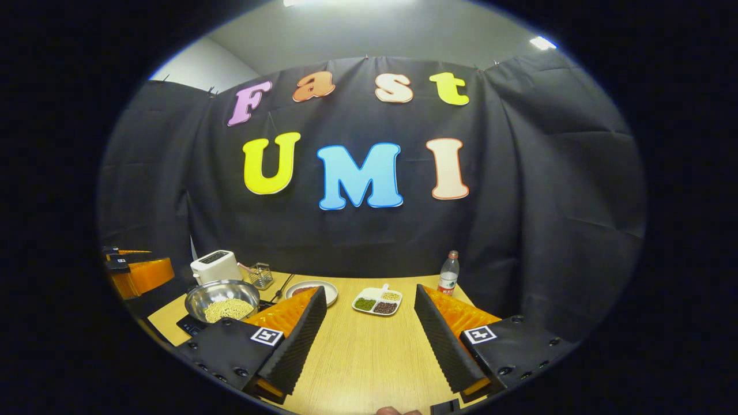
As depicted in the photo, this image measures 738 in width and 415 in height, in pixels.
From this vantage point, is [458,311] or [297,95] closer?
[458,311]

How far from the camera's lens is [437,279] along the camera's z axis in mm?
721

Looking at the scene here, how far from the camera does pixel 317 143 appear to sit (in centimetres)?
71.8

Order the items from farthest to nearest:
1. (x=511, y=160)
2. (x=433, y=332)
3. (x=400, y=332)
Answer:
1. (x=511, y=160)
2. (x=400, y=332)
3. (x=433, y=332)

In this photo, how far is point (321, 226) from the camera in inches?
30.36

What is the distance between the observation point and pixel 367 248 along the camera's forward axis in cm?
77.7

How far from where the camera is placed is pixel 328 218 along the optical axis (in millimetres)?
765

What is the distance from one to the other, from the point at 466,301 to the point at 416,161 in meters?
0.65

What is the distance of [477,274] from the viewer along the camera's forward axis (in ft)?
2.44

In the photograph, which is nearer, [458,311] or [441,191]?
[458,311]

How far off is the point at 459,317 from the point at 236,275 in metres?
0.87

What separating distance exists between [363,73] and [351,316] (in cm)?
116.0

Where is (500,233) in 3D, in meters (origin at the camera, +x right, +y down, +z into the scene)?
(0.618, 0.116, 0.716)

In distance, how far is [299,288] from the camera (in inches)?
25.05

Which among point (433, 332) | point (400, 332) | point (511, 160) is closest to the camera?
point (433, 332)

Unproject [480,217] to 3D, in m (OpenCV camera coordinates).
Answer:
(0.494, 0.028, 0.725)

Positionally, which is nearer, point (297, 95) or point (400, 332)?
point (400, 332)

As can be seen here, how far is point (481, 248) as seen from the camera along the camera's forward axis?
0.74 m

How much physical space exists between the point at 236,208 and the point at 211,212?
7.12 inches

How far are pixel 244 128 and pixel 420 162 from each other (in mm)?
919

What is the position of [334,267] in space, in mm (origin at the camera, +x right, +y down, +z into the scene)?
(-162, 286, 792)

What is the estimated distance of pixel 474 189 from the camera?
0.72 meters

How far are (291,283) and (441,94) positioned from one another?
120.2 centimetres
